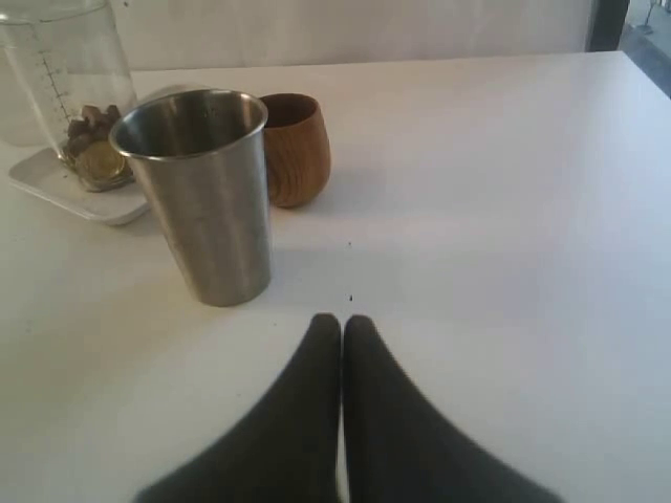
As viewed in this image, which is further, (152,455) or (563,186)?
(563,186)

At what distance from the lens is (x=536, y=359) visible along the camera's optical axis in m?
0.29

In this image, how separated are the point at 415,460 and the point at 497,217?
0.36 m

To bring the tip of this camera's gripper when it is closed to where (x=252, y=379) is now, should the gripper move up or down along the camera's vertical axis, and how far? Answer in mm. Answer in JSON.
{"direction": "down", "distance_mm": 52}

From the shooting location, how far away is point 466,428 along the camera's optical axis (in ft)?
0.86

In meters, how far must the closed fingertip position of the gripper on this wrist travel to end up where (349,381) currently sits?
0.03

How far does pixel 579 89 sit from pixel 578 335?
1.258 ft

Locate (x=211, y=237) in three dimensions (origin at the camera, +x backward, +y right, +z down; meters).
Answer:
(-0.298, -0.071, 0.005)

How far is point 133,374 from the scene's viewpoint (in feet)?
1.00

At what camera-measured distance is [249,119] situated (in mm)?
315

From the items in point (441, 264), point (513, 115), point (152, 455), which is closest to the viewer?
point (152, 455)

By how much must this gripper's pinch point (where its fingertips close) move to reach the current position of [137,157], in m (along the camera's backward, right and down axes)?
(-0.137, -0.099, -0.069)

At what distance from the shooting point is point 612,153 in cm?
46.7

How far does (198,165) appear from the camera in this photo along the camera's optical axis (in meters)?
0.26

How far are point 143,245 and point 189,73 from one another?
1.330 ft

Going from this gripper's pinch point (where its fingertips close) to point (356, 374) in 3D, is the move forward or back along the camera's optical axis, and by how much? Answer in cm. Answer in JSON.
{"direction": "back", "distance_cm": 3.0}

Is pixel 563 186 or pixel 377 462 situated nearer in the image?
pixel 377 462

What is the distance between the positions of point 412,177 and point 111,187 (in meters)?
0.27

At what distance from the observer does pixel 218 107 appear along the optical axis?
32.3 centimetres

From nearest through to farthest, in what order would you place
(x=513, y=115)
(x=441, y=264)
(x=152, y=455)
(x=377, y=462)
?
1. (x=377, y=462)
2. (x=152, y=455)
3. (x=441, y=264)
4. (x=513, y=115)

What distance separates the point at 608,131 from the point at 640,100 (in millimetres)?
89

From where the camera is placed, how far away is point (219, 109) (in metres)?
0.32

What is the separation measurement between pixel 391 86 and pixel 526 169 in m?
0.24

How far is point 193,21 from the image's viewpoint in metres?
0.71

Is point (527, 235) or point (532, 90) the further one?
point (532, 90)

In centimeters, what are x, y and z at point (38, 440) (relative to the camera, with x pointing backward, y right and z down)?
(-27.4, -15.6, 11.1)

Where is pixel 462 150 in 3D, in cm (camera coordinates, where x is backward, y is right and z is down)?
(-49.7, 12.3, -7.6)
